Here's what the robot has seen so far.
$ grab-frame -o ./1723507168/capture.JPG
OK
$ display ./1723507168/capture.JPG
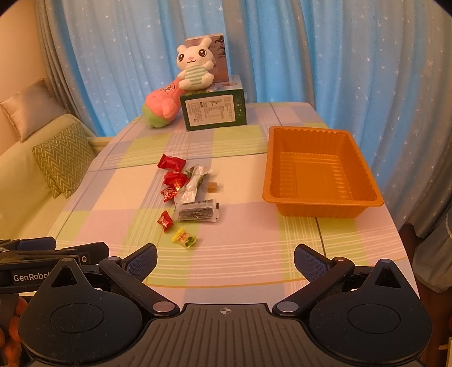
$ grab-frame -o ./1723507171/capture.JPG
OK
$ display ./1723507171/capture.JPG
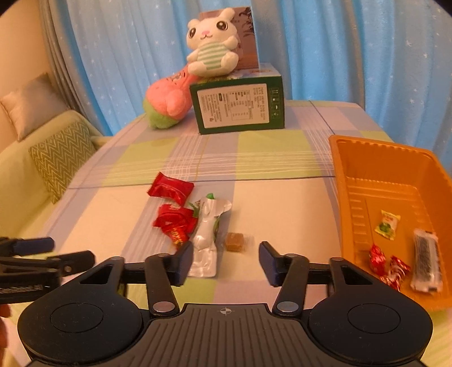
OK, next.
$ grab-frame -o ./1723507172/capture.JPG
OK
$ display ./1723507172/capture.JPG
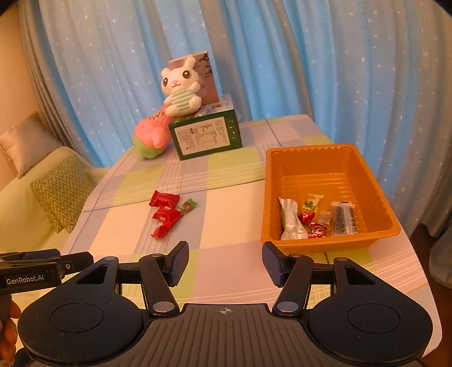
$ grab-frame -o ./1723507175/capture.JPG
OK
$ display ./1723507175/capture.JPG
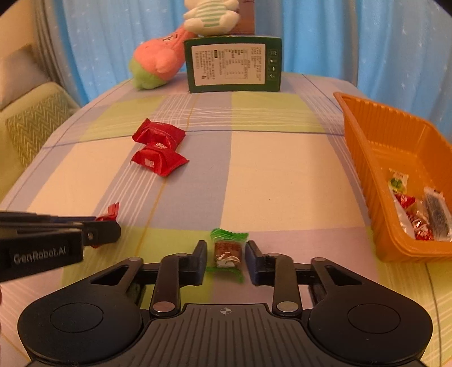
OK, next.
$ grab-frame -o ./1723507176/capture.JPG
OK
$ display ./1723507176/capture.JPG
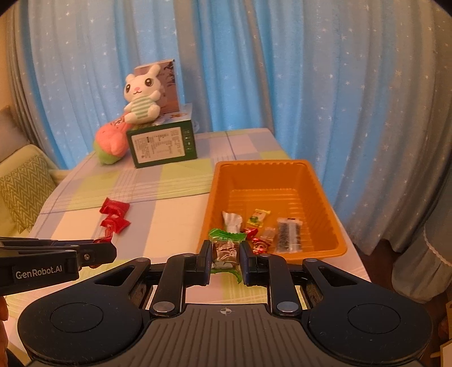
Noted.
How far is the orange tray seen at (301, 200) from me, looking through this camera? 44.5 centimeters
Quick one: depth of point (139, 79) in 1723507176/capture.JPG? 53.3 centimeters
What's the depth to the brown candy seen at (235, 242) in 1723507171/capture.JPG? 25.0 centimeters
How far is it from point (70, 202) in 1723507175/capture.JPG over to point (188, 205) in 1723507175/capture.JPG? 16.3 centimeters
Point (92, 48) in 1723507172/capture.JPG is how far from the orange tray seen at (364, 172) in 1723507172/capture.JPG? 135.2 centimeters
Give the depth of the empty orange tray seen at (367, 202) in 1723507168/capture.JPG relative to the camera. 28.9 centimeters
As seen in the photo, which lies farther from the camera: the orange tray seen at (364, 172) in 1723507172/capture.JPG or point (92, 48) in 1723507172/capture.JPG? Point (92, 48) in 1723507172/capture.JPG
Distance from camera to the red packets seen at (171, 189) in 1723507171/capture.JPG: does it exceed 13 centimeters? Yes
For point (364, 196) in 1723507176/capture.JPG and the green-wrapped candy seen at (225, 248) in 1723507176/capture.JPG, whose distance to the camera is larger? Point (364, 196) in 1723507176/capture.JPG
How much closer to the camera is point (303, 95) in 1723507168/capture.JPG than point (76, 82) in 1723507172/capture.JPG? 15.9 centimeters
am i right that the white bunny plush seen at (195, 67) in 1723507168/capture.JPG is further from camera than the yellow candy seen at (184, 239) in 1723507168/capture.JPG Yes
